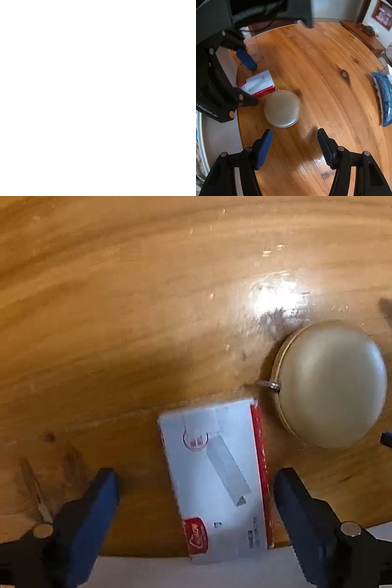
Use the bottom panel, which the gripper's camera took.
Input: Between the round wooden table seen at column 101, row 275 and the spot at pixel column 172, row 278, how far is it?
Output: Around 3.3 centimeters.
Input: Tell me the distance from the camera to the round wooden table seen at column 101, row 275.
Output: Around 12.1 centimeters.
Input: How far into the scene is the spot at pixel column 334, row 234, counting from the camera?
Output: Around 12.9 centimeters.
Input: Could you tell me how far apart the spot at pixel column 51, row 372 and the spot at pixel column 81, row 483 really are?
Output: Around 5.7 centimeters.
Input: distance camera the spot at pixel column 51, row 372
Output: Around 12.2 centimeters.
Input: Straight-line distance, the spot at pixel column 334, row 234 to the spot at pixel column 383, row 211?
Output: Around 5.3 centimeters.
